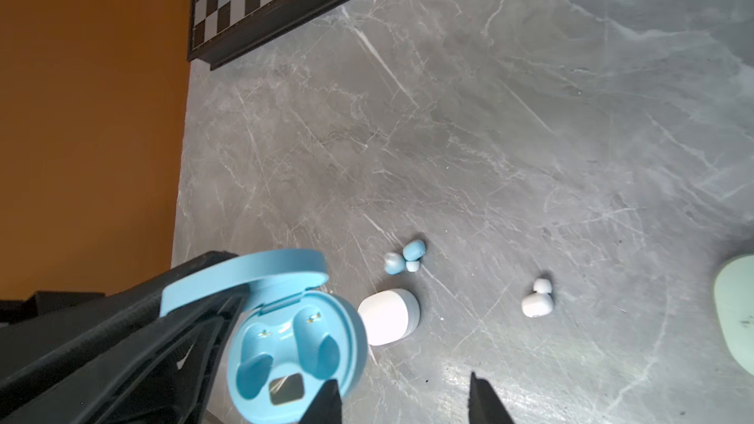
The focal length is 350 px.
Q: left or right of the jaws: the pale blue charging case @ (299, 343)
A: Left
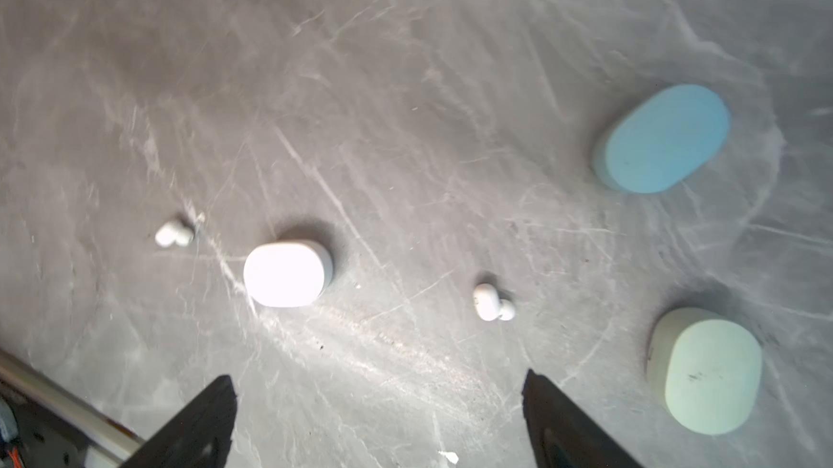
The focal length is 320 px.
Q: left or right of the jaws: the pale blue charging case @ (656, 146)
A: Right
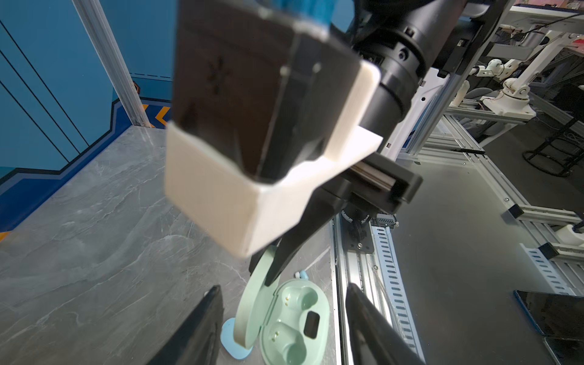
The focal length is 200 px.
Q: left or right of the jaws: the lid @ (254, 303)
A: Left
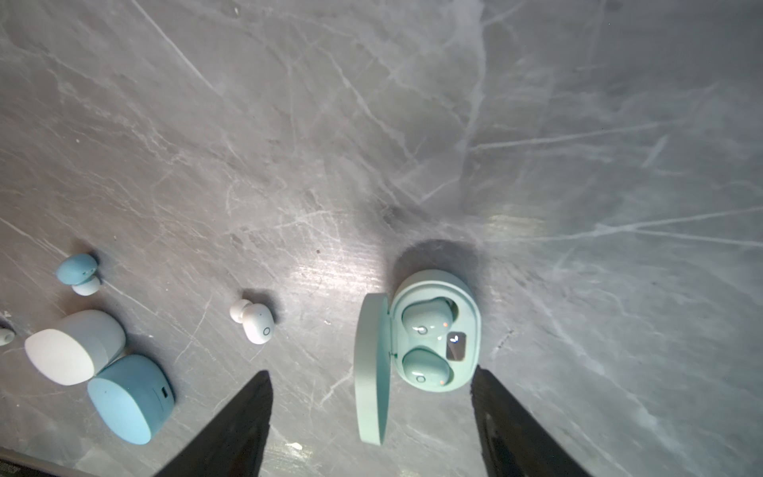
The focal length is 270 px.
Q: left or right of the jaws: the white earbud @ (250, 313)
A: Left
